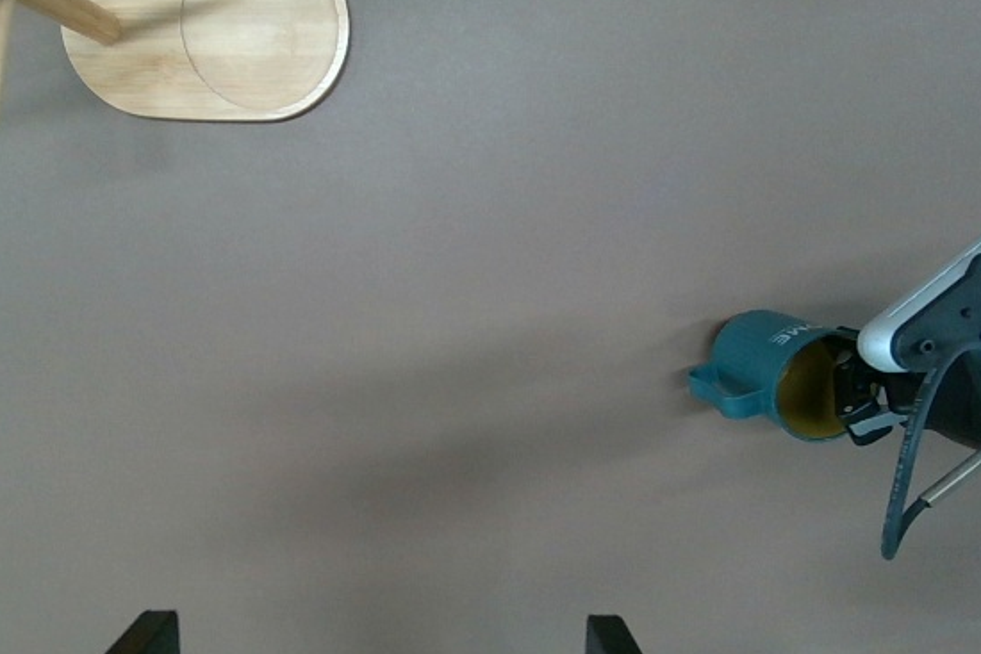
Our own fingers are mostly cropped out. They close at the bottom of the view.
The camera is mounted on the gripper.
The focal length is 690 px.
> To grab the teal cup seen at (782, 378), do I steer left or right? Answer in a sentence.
The lateral correction needed for the teal cup seen at (782, 378) is to the right.
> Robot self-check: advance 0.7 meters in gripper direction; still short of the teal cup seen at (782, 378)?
no
